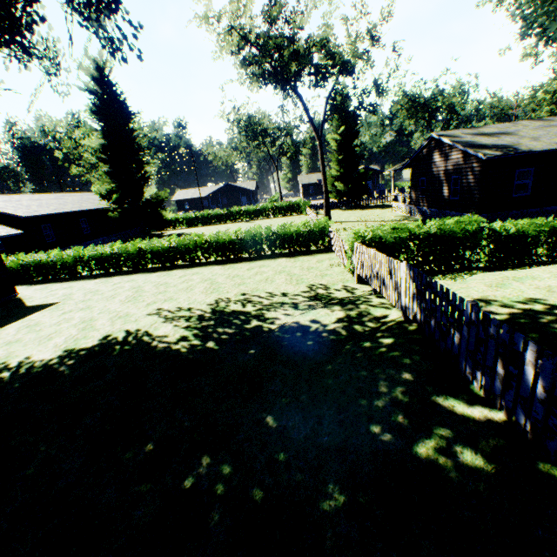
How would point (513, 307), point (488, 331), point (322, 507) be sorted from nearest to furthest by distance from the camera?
1. point (322, 507)
2. point (488, 331)
3. point (513, 307)

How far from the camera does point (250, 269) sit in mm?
16016

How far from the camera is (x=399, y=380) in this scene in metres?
4.67

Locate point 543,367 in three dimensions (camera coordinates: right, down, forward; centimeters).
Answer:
(278, 94, 293)

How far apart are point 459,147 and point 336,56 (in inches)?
703

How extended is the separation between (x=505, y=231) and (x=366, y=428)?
1085cm

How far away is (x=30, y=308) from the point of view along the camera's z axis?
13953 mm

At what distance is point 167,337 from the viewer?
9.21 m

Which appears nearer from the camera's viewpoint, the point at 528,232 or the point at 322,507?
the point at 322,507

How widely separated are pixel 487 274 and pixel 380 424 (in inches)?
309

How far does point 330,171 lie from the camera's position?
41.7 meters

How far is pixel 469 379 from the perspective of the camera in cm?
428

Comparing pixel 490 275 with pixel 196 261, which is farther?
pixel 196 261

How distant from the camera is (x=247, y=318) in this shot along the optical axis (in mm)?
9805

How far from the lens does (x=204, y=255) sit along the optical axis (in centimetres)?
1870

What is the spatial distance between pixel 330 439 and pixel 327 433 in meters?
0.11

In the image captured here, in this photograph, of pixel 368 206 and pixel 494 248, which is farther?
pixel 368 206

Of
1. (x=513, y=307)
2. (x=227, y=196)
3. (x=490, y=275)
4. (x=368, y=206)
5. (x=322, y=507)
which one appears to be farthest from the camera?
(x=227, y=196)

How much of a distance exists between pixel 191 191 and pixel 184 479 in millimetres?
77189

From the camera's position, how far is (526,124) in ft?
65.0

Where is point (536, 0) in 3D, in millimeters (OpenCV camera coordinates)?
(14420, -15538, 15562)

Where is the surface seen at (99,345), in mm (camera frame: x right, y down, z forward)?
(-5950, 2215, 9266)

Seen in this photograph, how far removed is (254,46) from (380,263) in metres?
27.3
